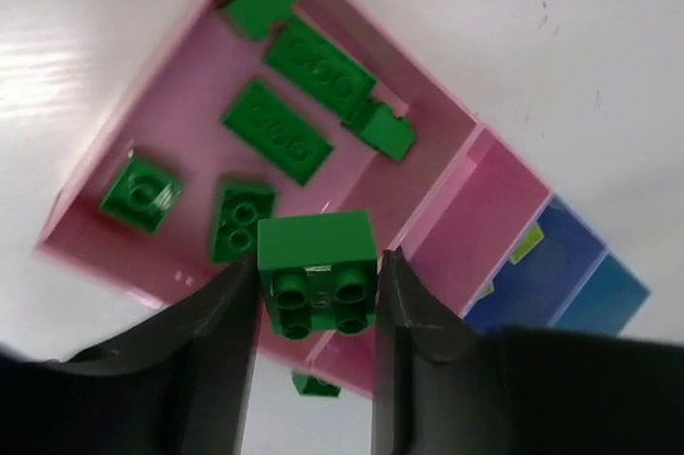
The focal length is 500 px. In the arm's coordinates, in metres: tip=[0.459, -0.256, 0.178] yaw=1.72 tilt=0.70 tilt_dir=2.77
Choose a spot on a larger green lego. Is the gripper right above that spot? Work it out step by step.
Larger green lego: at (317, 261)
Spot straight below the gripper: (301, 265)
Offset right in the picture ≈ -0.001 m
Offset up in the picture ≈ 0.007 m
Picture right, in the arm's axes = (cos(yaw), sin(yaw)) = (cos(1.72), sin(1.72)) = (-0.149, 0.989)
Picture up, in the arm's axes = (-sin(yaw), cos(yaw)) = (-0.989, -0.149)
Move = offset right × picture right + offset up × picture up = -0.001 × (-0.149, 0.989) + 0.007 × (-0.989, -0.149) = (-0.007, -0.002) m
Target = tip + move = (0.459, -0.256) + (-0.007, -0.002) = (0.452, -0.258) m
Length of the move = √((-0.007)² + (-0.002)²) = 0.007 m
Lined up (within 0.02 m)? 0.007 < 0.02, so yes
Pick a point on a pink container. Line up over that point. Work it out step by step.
Pink container: at (457, 202)
Spot straight below the gripper: (301, 265)
Offset right in the picture ≈ 0.172 m
Offset up in the picture ≈ -0.037 m (measured in the arm's xy plane; from this camera angle, the point appears above the landing spot)
Picture right, in the arm's axes = (cos(yaw), sin(yaw)) = (cos(1.72), sin(1.72)) = (-0.149, 0.989)
Picture up, in the arm's axes = (-sin(yaw), cos(yaw)) = (-0.989, -0.149)
Move = offset right × picture right + offset up × picture up = 0.172 × (-0.149, 0.989) + (-0.037) × (-0.989, -0.149) = (0.011, 0.176) m
Target = tip + move = (0.459, -0.256) + (0.011, 0.176) = (0.470, -0.080) m
Length of the move = √(0.011² + 0.176²) = 0.176 m
Lined up before moving (within 0.02 m)? 0.176 ≥ 0.02, so no
